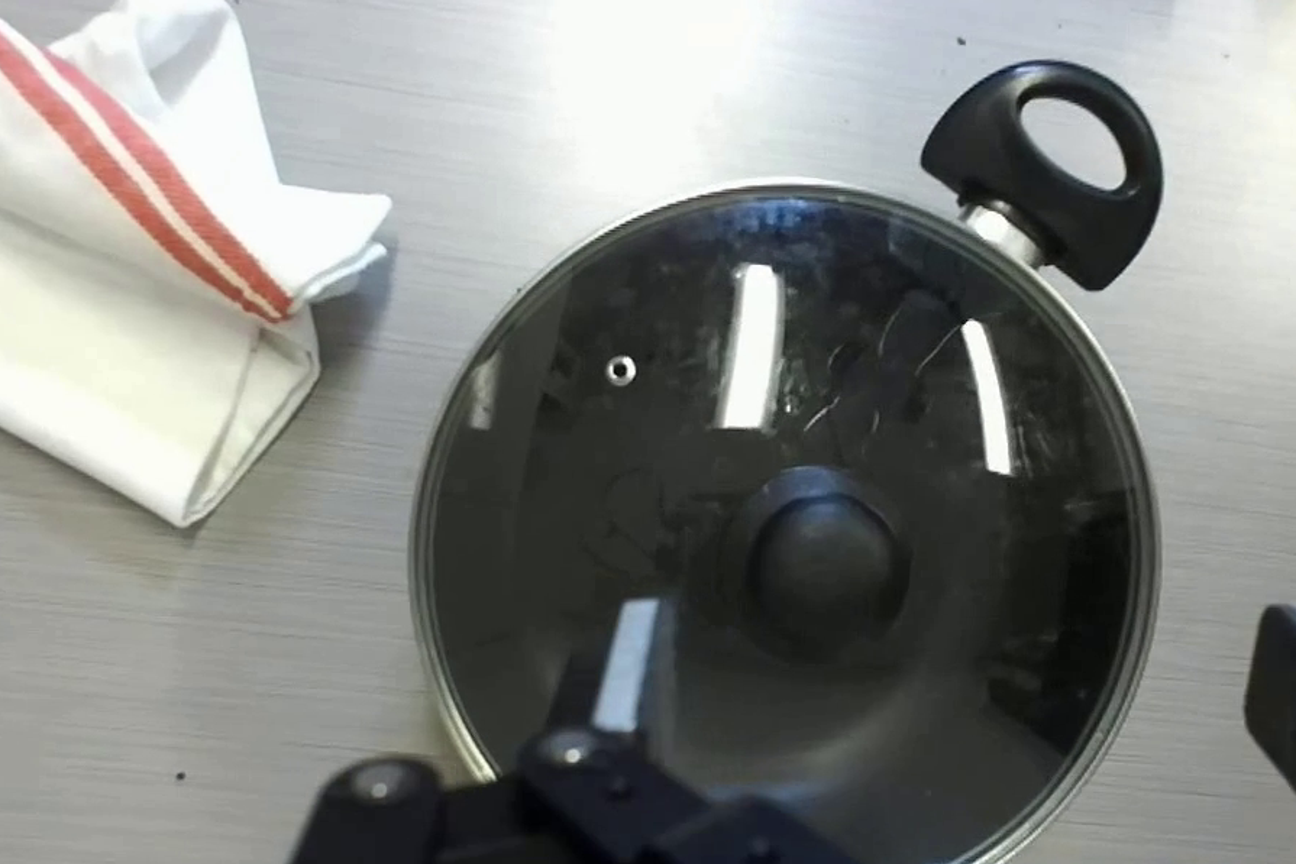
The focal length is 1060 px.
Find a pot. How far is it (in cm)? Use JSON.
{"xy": [787, 429], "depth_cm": 33.4}
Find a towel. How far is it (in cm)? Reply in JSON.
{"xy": [97, 262], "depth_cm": 39.6}
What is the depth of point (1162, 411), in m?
0.47
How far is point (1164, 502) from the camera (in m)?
0.47
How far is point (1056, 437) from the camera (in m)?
0.36
